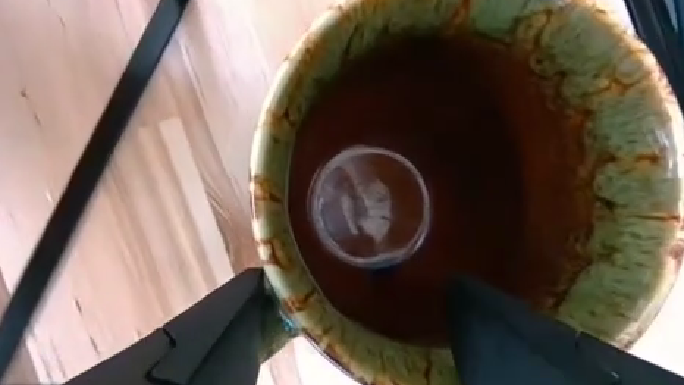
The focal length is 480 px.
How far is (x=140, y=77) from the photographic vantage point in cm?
20.3

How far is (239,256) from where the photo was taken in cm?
20.5

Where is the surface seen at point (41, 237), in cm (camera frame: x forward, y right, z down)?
(19.1, -12.5, 1.9)

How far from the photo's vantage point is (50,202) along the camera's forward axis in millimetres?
192

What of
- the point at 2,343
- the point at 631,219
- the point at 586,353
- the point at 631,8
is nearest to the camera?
the point at 586,353

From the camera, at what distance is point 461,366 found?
0.309ft

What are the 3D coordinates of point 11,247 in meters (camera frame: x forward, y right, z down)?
(0.188, -0.137, 0.023)

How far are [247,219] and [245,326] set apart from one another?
0.125 metres

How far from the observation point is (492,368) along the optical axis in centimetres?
8.2

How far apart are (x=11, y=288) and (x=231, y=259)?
90mm

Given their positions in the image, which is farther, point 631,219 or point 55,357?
point 55,357

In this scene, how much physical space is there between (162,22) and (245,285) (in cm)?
15.8

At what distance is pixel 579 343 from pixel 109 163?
18.8 cm

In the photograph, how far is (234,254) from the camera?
20.5 cm

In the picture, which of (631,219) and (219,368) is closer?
(219,368)

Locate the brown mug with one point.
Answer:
(479, 180)

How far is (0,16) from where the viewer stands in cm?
19.5

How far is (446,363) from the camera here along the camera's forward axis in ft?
0.362
